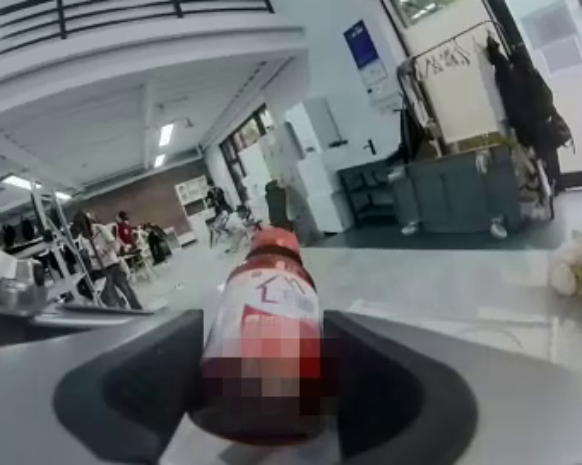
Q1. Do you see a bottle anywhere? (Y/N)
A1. Y

